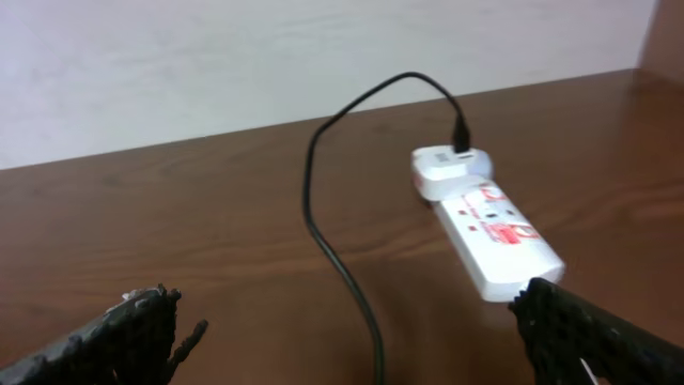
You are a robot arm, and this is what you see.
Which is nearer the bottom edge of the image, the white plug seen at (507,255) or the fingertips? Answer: The fingertips
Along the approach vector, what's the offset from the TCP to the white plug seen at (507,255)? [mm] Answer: About 154 mm
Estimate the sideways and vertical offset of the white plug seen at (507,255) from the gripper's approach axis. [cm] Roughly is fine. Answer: Right: 13 cm, down: 9 cm
